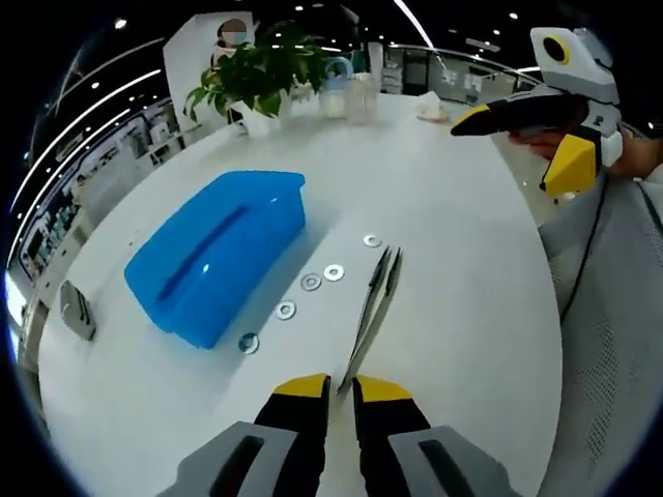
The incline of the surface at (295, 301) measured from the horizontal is 0 degrees.
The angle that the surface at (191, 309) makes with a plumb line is 3 degrees.
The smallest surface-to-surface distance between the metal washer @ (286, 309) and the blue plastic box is 2.4 cm.
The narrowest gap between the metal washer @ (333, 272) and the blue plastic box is 4.2 cm.
